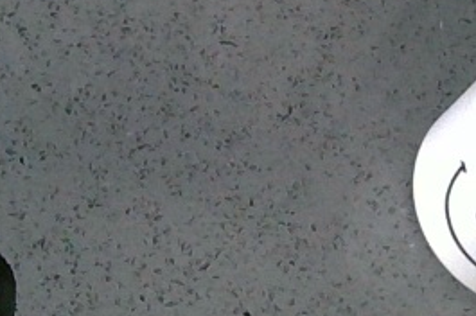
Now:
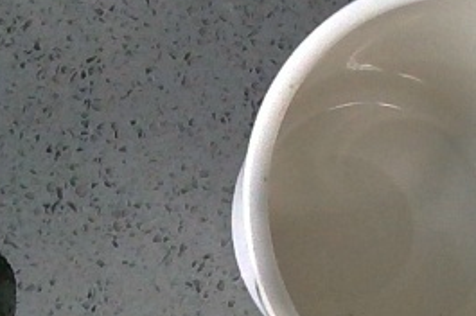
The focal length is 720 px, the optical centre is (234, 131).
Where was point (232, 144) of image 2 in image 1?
[421, 117]
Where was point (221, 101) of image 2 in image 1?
[420, 85]
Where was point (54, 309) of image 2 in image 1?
[266, 189]
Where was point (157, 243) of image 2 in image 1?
[351, 167]
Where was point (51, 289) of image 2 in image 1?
[267, 174]
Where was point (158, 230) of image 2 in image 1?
[354, 159]
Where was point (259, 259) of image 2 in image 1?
out of view
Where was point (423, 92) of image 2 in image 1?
out of view
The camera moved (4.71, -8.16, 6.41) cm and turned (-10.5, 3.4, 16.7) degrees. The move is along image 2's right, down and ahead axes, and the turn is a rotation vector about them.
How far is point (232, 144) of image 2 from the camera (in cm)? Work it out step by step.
Same point in image 1: (421, 117)
Lens distortion: small
Without the rotation = (421, 117) rotated by (10.5, -3.4, -16.7) degrees = (350, -62)
Disparity in y = -62 - 144 = -206 px
Pixels from centre = -62 - 131 = -193 px
Depth = (focal length · move down - pixels from centre · move ahead) / disparity = (720 · (-8.16) - (-193) · 6.41) / (-206) = (-5875.2 - (-1237.13)) / (-206) = -4638.07 / (-206) = 22.5 cm
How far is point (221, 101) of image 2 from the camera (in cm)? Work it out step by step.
Same point in image 1: (420, 85)
Lens distortion: small
Without the rotation = (420, 85) rotated by (10.5, -3.4, -16.7) degrees = (340, -95)
Disparity in y = -95 - 101 = -196 px
Pixels from centre = -95 - 131 = -226 px
Depth = (focal length · move down - pixels from centre · move ahead) / disparity = (720 · (-8.16) - (-226) · 6.41) / (-196) = (-5875.2 - (-1448.66)) / (-196) = -4426.54 / (-196) = 22.6 cm
